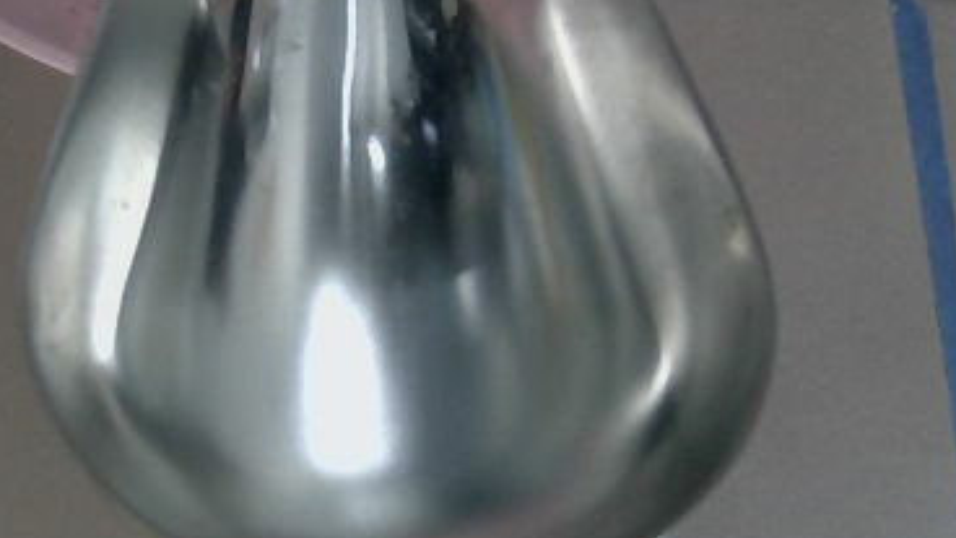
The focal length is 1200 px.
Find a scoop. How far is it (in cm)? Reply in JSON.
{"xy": [393, 266], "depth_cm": 13.5}
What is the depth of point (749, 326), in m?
0.149
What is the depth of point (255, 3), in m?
0.146
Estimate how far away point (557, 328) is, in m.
0.137
